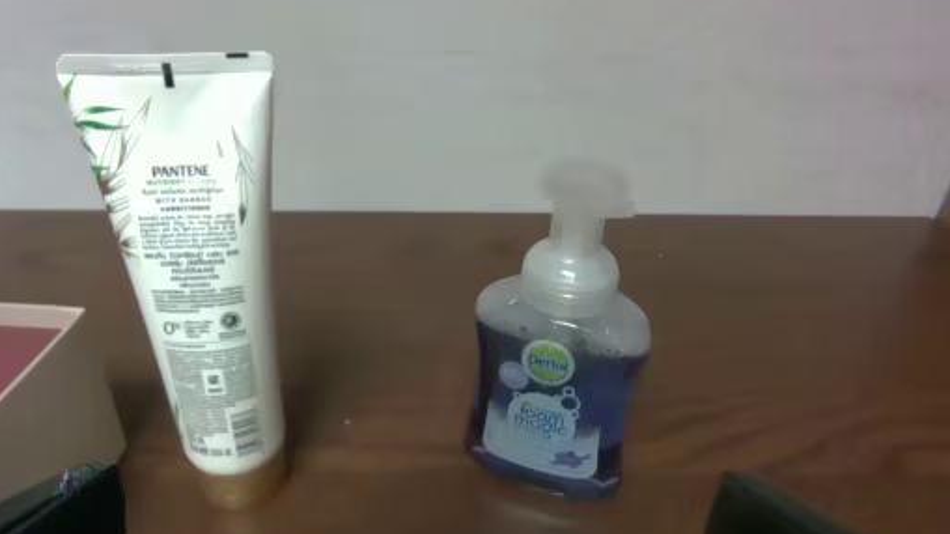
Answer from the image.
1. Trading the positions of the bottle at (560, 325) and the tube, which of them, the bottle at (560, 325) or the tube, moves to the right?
The tube
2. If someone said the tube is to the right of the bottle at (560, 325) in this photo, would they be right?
No
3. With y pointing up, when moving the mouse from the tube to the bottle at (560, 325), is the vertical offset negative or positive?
Negative
